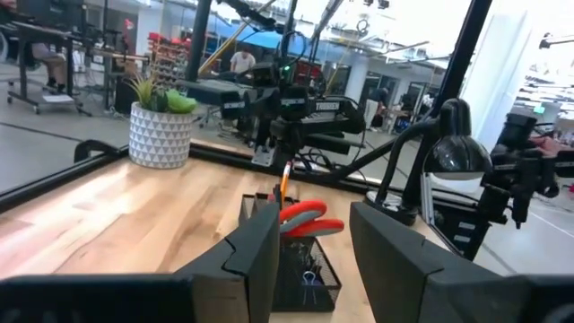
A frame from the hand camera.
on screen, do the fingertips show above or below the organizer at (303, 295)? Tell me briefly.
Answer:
The fingertips appear above the organizer at (303, 295) in the image.
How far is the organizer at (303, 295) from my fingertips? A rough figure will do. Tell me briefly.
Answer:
The separation between the fingertips and the organizer at (303, 295) measures 231 millimetres.
